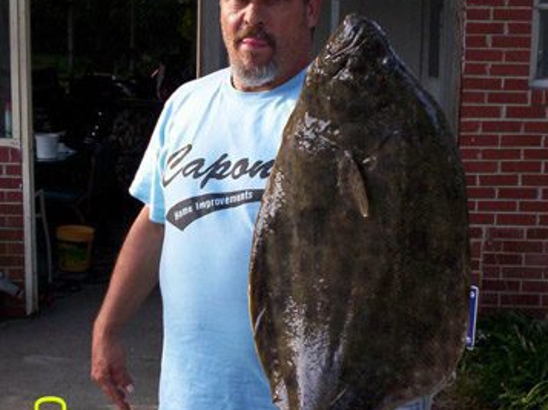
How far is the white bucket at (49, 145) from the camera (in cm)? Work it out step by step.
Opposite edges: (48, 132), (48, 161)
Real size ≈ 22.6 cm
Size in the image = 161 - 132 = 29 px
Focal length ≈ 1070 px
Distance from the camera = focal length × real size / size in the image = 1070 × 22.6 / 29 = 833.9 cm
